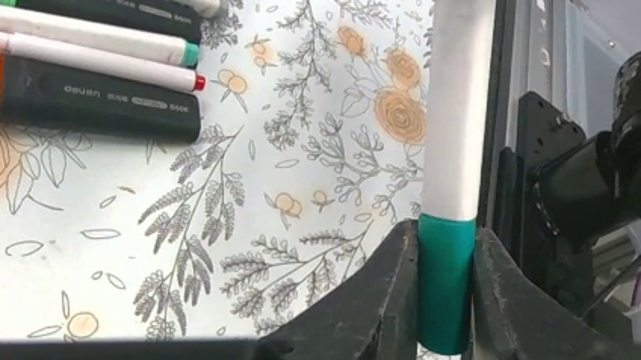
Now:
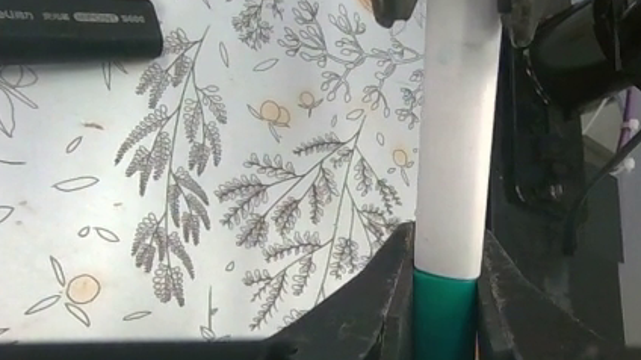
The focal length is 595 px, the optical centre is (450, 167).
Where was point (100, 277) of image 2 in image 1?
[100, 317]
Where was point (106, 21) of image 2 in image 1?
[156, 107]
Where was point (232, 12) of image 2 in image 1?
[265, 118]
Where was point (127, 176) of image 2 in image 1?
[146, 235]
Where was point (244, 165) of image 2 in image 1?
[251, 244]
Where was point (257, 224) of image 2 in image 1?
[254, 298]
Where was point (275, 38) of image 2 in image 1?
[300, 143]
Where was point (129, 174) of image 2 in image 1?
[147, 234]
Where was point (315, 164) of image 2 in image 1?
[318, 254]
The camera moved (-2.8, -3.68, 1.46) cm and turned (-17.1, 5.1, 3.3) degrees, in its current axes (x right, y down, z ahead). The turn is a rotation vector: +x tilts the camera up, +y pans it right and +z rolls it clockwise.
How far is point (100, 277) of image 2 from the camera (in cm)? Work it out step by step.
In image 1: (100, 317)
Lens distortion: small
With the camera's turn undone = (100, 317) rotated by (17.1, -5.1, -3.3) degrees = (43, 161)
Parallax in y = 161 - 277 = -116 px
Pixels from centre = 161 - 167 = -6 px
Depth = (focal length * move down - pixels from centre * move ahead) / parallax = (595 * (-3.68) - (-6) * 1.46) / (-116) = (-2189.6 - (-8.76)) / (-116) = -2180.84 / (-116) = 18.8 cm
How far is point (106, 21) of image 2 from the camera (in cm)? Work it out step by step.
In image 1: (156, 107)
Lens distortion: small
With the camera's turn undone = (156, 107) rotated by (17.1, -5.1, -3.3) degrees = (51, -71)
Parallax in y = -71 - 21 = -92 px
Pixels from centre = -71 - 167 = -238 px
Depth = (focal length * move down - pixels from centre * move ahead) / parallax = (595 * (-3.68) - (-238) * 1.46) / (-92) = (-2189.6 - (-347.48)) / (-92) = -1842.12 / (-92) = 20.0 cm
